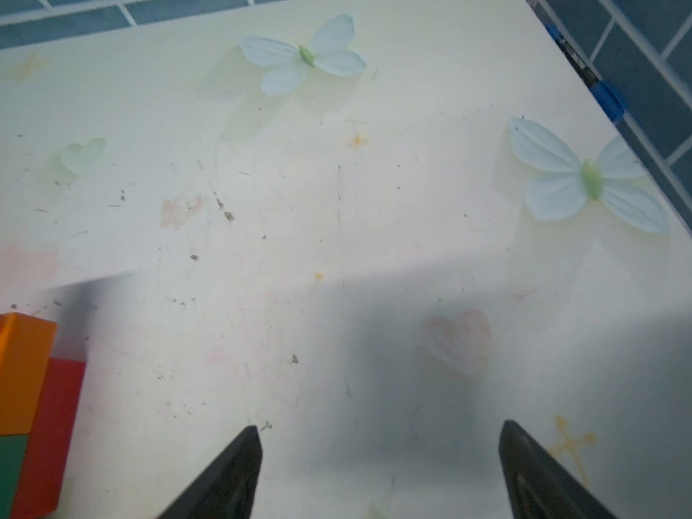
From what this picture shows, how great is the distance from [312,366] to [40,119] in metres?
0.30

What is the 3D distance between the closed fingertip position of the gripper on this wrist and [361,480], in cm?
5.8

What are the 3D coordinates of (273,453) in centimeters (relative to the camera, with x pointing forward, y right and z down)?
(14.2, -3.4, 8.7)

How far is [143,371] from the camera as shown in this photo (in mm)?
167

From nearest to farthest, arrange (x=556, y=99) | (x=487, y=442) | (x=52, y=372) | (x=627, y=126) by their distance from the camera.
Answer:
(x=487, y=442), (x=52, y=372), (x=556, y=99), (x=627, y=126)

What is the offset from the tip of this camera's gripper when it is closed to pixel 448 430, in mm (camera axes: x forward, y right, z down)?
(42, 41, 24)

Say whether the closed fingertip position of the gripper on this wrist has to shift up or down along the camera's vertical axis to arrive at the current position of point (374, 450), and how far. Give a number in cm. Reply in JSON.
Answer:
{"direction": "down", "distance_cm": 3.2}

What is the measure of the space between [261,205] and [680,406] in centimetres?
25.4

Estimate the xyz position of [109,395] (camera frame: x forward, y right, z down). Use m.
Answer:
(0.164, -0.123, 0.067)

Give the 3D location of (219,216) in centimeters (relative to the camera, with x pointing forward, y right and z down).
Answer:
(20.6, -8.4, -2.7)

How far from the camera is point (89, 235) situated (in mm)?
212

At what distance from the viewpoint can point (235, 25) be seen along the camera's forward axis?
0.30 metres

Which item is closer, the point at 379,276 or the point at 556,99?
the point at 379,276

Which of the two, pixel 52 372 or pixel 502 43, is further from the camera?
pixel 502 43

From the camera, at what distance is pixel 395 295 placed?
0.548 feet

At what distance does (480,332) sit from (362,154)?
0.14 metres

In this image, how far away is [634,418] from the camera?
126 millimetres

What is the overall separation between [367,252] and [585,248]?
0.13m

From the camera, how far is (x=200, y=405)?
0.16 m

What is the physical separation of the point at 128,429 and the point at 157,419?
0.57 inches

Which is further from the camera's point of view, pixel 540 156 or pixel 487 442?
pixel 540 156

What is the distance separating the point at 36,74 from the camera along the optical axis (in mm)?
299

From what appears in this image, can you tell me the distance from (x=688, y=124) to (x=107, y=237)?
0.42 m

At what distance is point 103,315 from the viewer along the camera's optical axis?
0.607 feet

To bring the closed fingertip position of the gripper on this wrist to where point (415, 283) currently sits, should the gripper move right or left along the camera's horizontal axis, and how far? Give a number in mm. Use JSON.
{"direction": "right", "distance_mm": 32}

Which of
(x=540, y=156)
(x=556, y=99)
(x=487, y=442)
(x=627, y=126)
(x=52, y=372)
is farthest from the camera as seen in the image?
(x=627, y=126)

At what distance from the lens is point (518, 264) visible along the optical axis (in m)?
0.17
